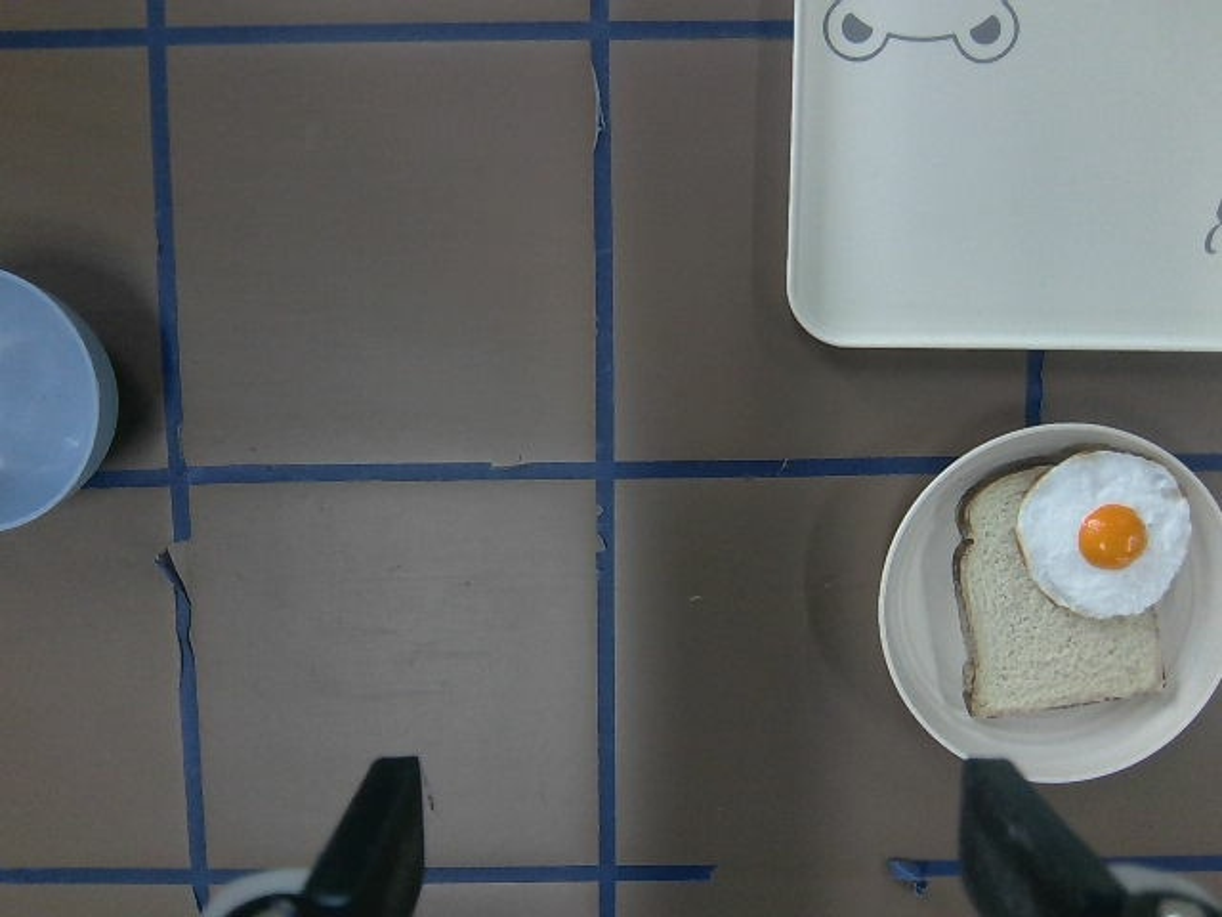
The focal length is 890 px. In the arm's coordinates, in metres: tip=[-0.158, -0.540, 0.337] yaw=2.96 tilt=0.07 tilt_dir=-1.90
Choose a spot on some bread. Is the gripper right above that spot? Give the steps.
Bread: at (1037, 658)
Where the gripper would land: (637, 536)
Offset right in the picture: about 0.218 m
Offset up in the picture: about -0.070 m
Picture right, in the arm's axes = (cos(yaw), sin(yaw)) = (cos(2.96), sin(2.96)) = (-0.984, 0.181)
Picture up, in the arm's axes = (-sin(yaw), cos(yaw)) = (-0.181, -0.984)
Move = offset right * picture right + offset up * picture up = 0.218 * (-0.984, 0.181) + (-0.070) * (-0.181, -0.984) = (-0.202, 0.108) m
Target = tip + move = (-0.158, -0.540) + (-0.202, 0.108) = (-0.360, -0.432) m
Distance to move = sqrt((-0.202)^2 + 0.108^2) = 0.229 m
Lined up (within 0.02 m)? 0.229 >= 0.02, so no
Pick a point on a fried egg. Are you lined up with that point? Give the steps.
Fried egg: at (1104, 526)
Where the gripper would land: (637, 536)
Offset right in the picture: about 0.247 m
Offset up in the picture: about 0.005 m
Picture right, in the arm's axes = (cos(yaw), sin(yaw)) = (cos(2.96), sin(2.96)) = (-0.984, 0.181)
Picture up, in the arm's axes = (-sin(yaw), cos(yaw)) = (-0.181, -0.984)
Move = offset right * picture right + offset up * picture up = 0.247 * (-0.984, 0.181) + 0.005 * (-0.181, -0.984) = (-0.244, 0.040) m
Target = tip + move = (-0.158, -0.540) + (-0.244, 0.040) = (-0.402, -0.500) m
Distance to move = sqrt((-0.244)^2 + 0.040^2) = 0.247 m
Lined up (within 0.02 m)? 0.247 >= 0.02, so no
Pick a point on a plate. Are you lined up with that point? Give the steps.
Plate: at (1058, 746)
Where the gripper would land: (637, 536)
Offset right in the picture: about 0.234 m
Offset up in the picture: about -0.122 m
Picture right, in the arm's axes = (cos(yaw), sin(yaw)) = (cos(2.96), sin(2.96)) = (-0.984, 0.181)
Picture up, in the arm's axes = (-sin(yaw), cos(yaw)) = (-0.181, -0.984)
Move = offset right * picture right + offset up * picture up = 0.234 * (-0.984, 0.181) + (-0.122) * (-0.181, -0.984) = (-0.208, 0.162) m
Target = tip + move = (-0.158, -0.540) + (-0.208, 0.162) = (-0.366, -0.378) m
Distance to move = sqrt((-0.208)^2 + 0.162^2) = 0.264 m
Lined up (within 0.02 m)? 0.264 >= 0.02, so no
